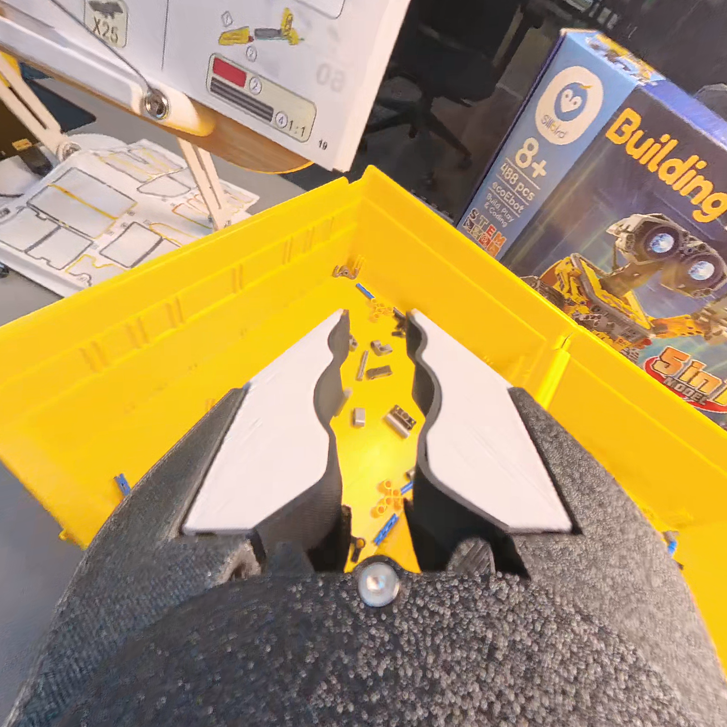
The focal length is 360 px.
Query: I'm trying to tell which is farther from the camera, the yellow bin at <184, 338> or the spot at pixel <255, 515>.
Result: the yellow bin at <184, 338>
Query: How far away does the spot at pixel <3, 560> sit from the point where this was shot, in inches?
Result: 8.0in
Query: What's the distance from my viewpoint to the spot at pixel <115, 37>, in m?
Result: 0.159m
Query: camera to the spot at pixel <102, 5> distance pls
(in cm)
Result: 15.4cm
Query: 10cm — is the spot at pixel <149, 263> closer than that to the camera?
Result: nope
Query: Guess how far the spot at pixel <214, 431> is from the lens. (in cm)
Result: 8.4cm
